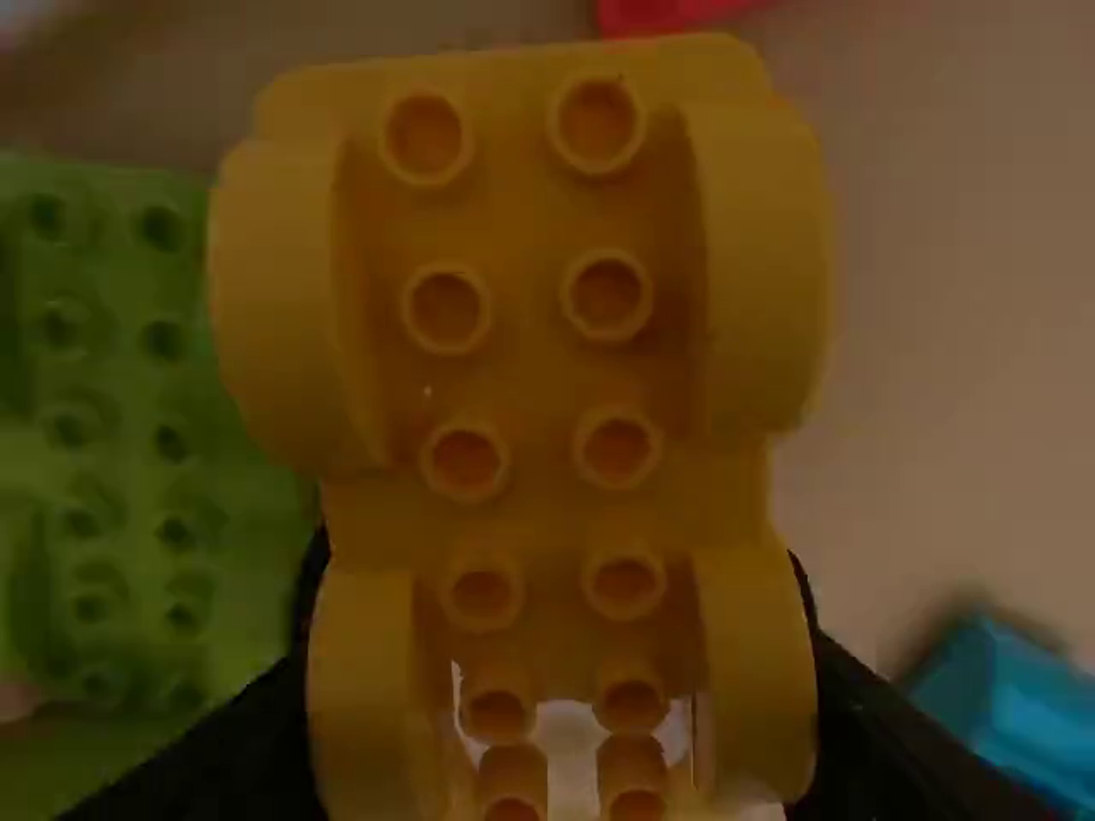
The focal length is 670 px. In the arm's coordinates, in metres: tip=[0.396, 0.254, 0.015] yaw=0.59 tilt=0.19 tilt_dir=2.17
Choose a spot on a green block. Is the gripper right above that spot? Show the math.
Green block: at (112, 428)
Going straight down, the gripper lands at: (565, 547)
Gap right in the image ≈ -0.067 m
Gap up in the image ≈ 0.031 m
Image right, in the arm's axes = (cos(yaw), sin(yaw)) = (cos(0.59), sin(0.59)) = (0.831, 0.556)
Image up, in the arm's axes = (-sin(yaw), cos(yaw)) = (-0.556, 0.831)
Move = gap right × image right + gap up × image up = -0.067 × (0.831, 0.556) + 0.031 × (-0.556, 0.831) = (-0.073, -0.011) m
New position = tip + move = (0.396, 0.254) + (-0.073, -0.011) = (0.323, 0.243) m
Length of the move = √((-0.073)² + (-0.011)²) = 0.074 m
Lined up (within 0.02 m)? 0.074 ≥ 0.02, so no
